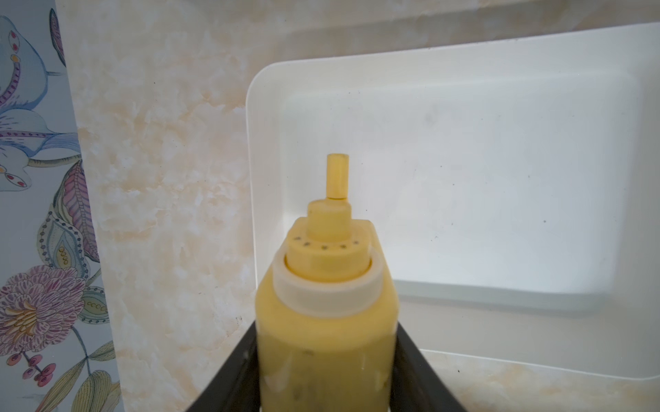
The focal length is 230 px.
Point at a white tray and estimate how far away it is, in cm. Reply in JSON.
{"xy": [500, 140], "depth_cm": 16.7}
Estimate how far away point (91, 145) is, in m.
0.246
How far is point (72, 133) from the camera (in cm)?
29.2
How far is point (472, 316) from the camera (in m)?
0.177
